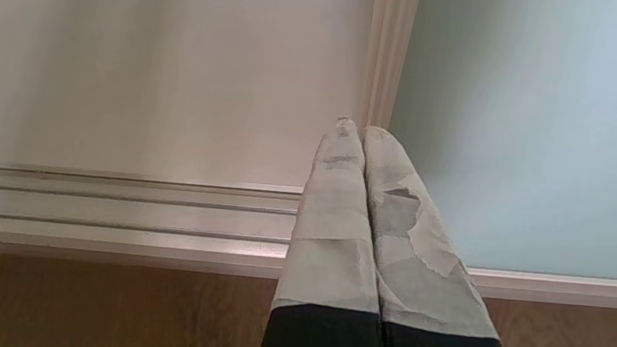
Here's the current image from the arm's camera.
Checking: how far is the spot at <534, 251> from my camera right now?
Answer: I'd estimate 51.6 cm.
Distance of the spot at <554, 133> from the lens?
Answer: Approximately 34.1 cm.
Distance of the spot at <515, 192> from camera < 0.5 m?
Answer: Yes.
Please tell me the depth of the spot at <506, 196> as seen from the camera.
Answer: Looks like 42.0 cm.
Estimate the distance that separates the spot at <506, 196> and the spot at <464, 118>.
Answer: Close to 12.3 cm.
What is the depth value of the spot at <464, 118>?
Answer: The depth is 33.1 cm.
